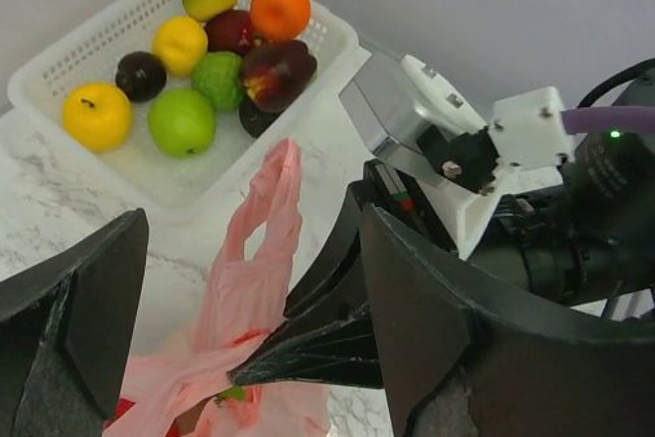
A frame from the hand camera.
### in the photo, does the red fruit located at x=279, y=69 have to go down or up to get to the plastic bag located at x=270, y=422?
down

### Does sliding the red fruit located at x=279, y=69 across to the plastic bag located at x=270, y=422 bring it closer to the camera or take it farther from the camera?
closer

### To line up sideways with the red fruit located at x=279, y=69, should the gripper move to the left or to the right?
right

